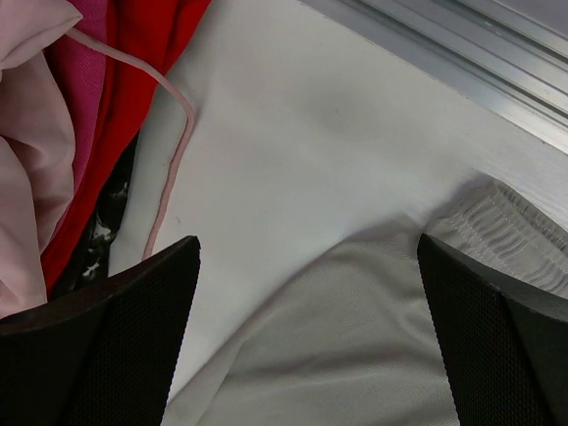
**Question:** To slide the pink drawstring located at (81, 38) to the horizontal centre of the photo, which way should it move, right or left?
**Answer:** right

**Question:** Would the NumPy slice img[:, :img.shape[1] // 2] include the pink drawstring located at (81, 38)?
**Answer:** yes

